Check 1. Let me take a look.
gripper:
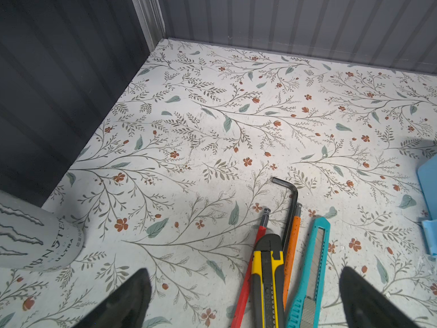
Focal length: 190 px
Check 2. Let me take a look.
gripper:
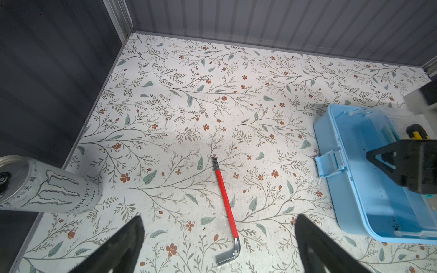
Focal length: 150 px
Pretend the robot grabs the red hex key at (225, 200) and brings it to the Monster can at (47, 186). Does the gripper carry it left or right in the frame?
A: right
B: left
B
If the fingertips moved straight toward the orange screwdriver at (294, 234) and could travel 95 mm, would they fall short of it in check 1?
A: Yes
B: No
A
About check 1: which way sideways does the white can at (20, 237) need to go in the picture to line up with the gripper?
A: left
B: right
B
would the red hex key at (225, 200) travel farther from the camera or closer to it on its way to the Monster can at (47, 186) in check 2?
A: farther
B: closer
B
